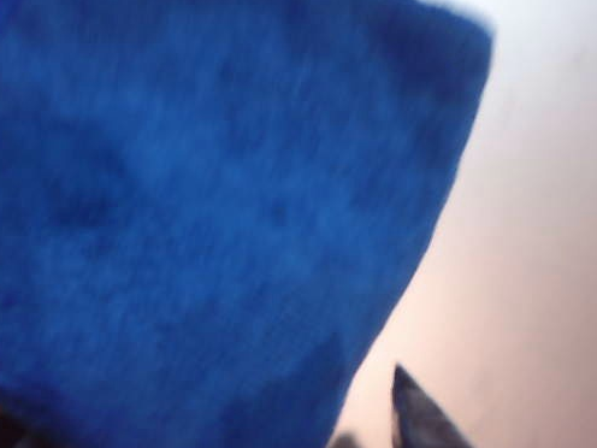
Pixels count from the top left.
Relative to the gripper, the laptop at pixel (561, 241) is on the right.
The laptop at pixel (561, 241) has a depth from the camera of 17 cm.
